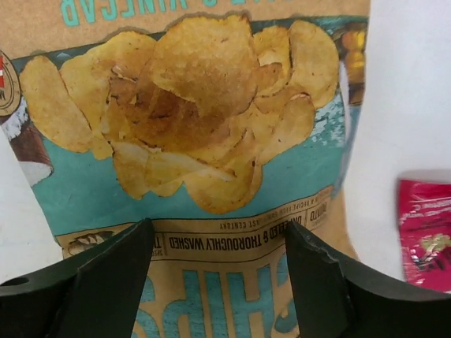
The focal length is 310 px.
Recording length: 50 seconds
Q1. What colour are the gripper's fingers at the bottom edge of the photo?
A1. The gripper's fingers are black.

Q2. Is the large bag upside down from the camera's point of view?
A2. Yes, the printing on the large bag appears upside down.

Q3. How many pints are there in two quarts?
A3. There are four pints in two quarts.

Q4. Estimate the distance between the camera and the small red packet at 441,237. Tell me briefly.
A4. Roughly 9.3 inches from the viewpoint.

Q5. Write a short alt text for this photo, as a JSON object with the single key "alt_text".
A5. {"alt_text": "A robot gripper above a bag with potato chips pictured on it, with a red packet off to the right."}

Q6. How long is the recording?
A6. 50 seconds

